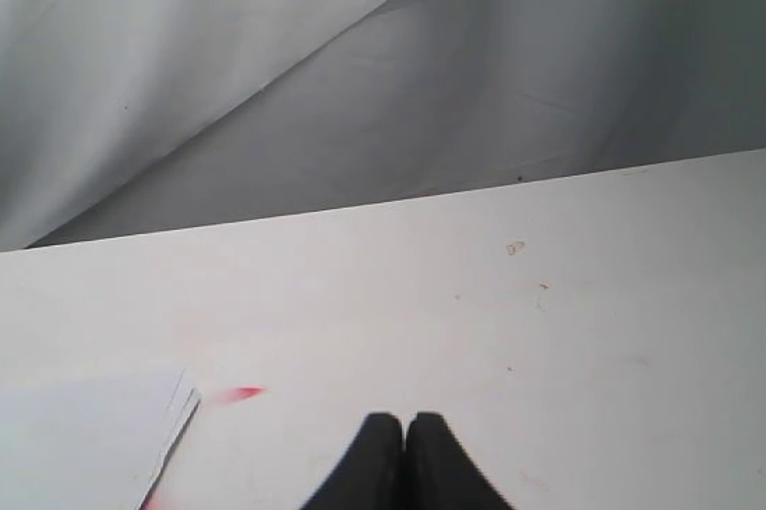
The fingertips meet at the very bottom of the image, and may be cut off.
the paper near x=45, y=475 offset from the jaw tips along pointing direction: 10 inches.
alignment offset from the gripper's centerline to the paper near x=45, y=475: Left by 8 inches; down by 7 inches.
